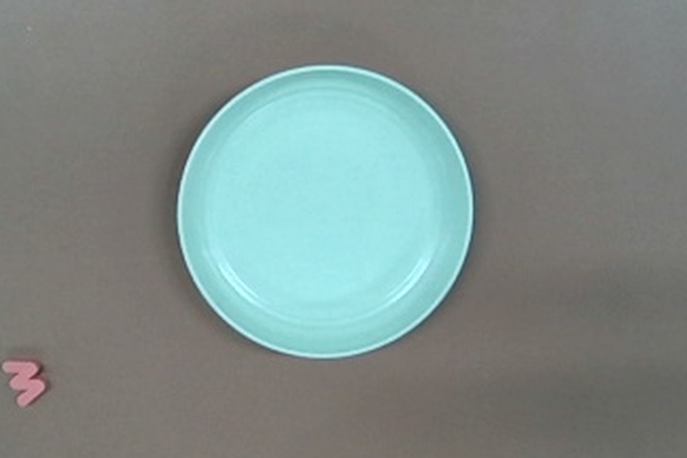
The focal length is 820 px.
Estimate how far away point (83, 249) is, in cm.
58.1
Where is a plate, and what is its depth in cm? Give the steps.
Position in the image: (327, 181)
Edges: (179, 212), (471, 212)
Apparent size = 471 - 179 = 292 px
True size: about 19.7 cm
Depth = focal length * true size / apparent size = 820 * 19.7 / 292 = 55.3 cm
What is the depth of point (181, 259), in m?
0.584
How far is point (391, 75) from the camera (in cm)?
55.6
